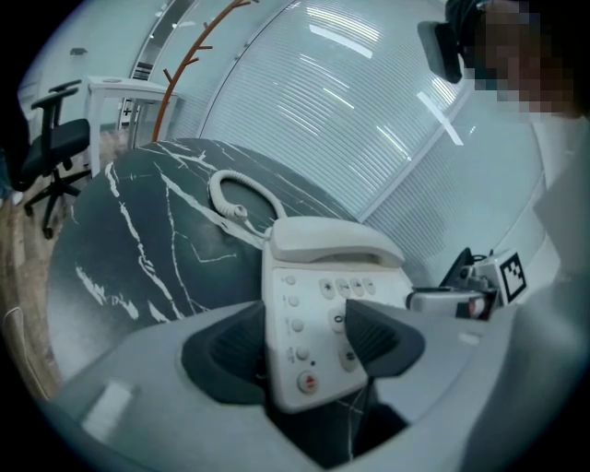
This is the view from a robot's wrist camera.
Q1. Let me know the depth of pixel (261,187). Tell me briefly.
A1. The depth is 24.6 centimetres.

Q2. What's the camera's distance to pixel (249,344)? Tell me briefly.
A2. Pixel (249,344) sits about 6.6 centimetres away.

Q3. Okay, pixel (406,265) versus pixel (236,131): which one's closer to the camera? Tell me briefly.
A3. Pretty sure it's pixel (236,131).

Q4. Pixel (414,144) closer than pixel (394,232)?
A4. Yes

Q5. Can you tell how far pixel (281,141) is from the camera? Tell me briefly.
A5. It's 60.8 centimetres away.

